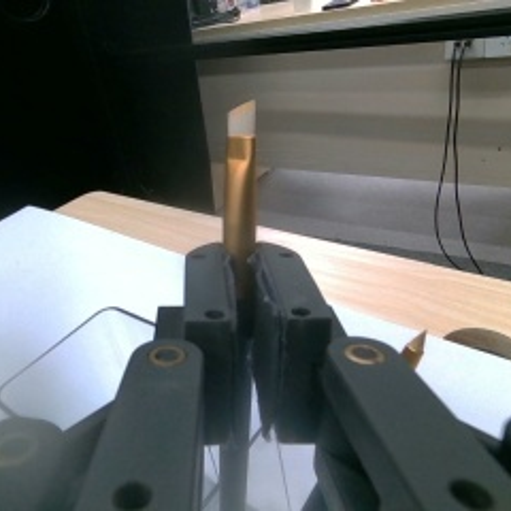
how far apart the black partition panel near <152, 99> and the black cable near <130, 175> 344 mm
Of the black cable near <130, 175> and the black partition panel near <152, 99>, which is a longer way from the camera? the black cable
